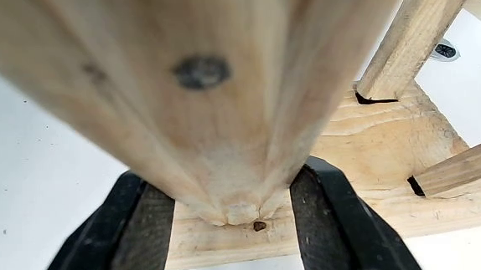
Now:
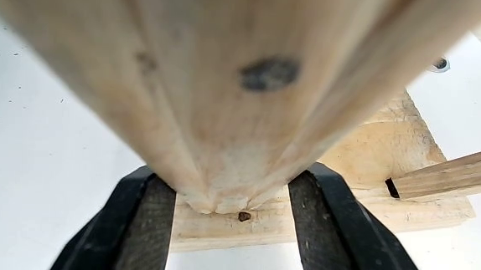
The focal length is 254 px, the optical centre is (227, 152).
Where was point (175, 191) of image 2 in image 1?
on the gripper
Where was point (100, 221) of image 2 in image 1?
on the gripper
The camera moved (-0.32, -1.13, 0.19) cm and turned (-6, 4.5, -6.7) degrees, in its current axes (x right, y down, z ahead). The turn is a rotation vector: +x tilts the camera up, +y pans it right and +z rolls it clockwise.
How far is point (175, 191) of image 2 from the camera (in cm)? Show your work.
Match in image 1: it moves with the camera, so can't triangulate
Depth ≈ 9.1 cm
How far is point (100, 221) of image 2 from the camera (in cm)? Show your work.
Match in image 1: it moves with the camera, so can't triangulate
Depth ≈ 6.1 cm
